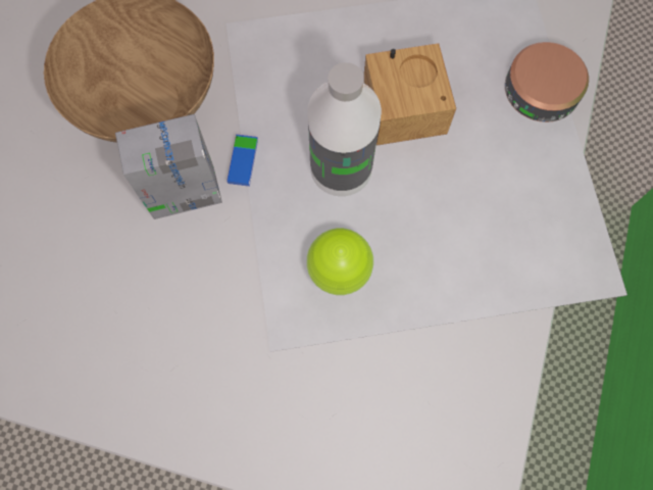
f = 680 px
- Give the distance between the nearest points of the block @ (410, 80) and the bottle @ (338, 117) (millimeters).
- 14 millimeters
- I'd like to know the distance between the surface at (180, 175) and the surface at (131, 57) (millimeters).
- 204 millimeters
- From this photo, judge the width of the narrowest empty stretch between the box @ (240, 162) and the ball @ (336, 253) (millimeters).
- 103 millimeters
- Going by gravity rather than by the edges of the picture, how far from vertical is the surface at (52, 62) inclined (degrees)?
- 15 deg
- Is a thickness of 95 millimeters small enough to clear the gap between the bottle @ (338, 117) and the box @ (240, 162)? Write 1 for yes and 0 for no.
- 0
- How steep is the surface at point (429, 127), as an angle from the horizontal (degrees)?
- 90 deg
